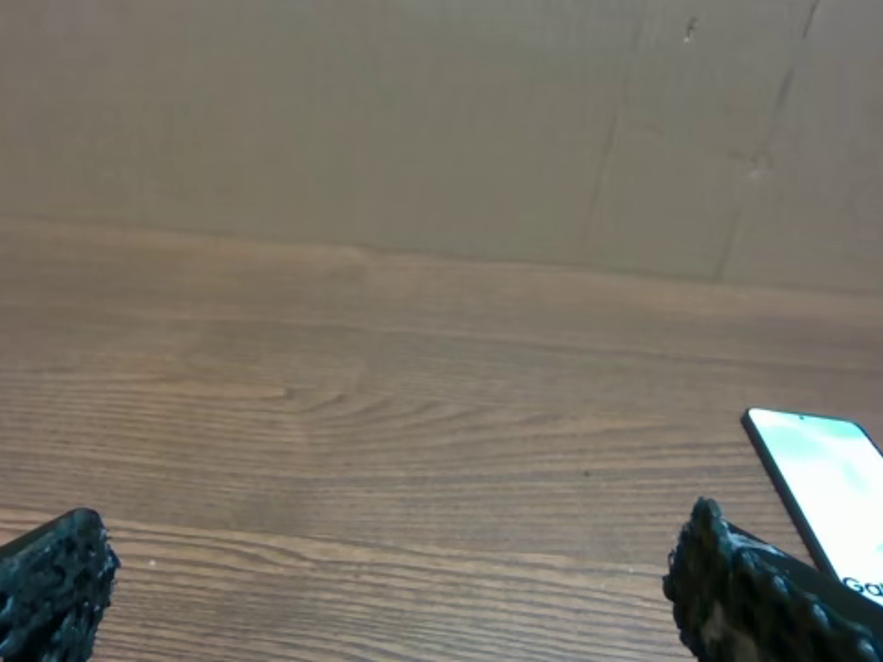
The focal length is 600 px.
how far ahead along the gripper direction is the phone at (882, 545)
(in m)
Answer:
0.162 m
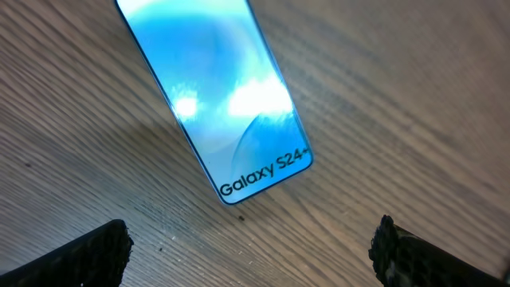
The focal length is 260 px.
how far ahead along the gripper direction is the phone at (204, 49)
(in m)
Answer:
0.105 m
